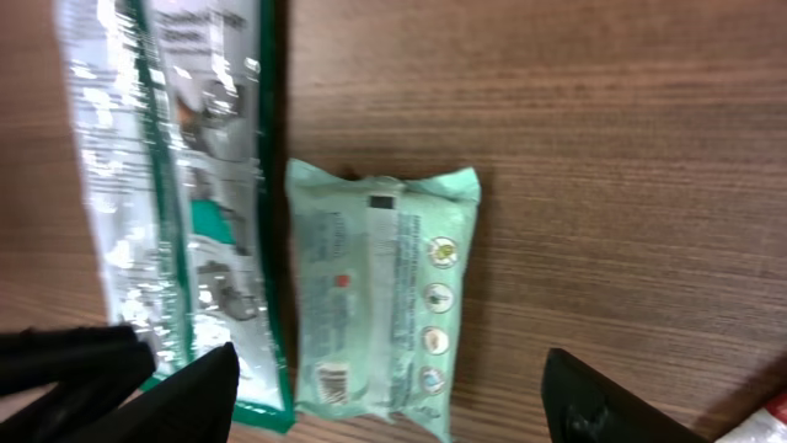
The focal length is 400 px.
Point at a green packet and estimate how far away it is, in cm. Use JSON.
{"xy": [384, 227], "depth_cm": 15.9}
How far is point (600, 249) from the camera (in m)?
0.154
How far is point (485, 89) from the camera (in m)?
0.153
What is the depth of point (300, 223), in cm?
17.3
